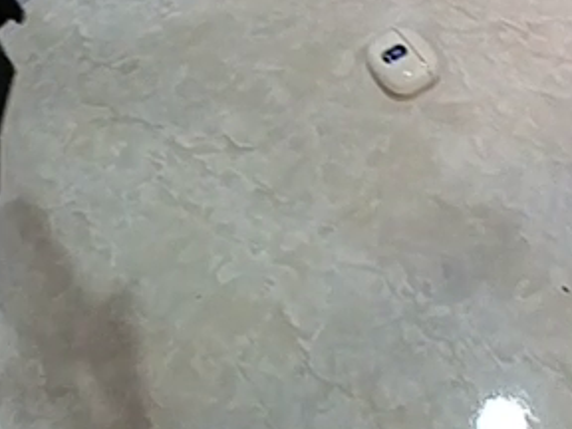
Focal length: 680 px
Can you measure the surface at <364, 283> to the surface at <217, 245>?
About 0.106 meters, straight-line.

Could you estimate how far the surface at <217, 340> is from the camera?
About 0.434 meters.

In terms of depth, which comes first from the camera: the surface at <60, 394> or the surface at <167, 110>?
That's the surface at <60, 394>.

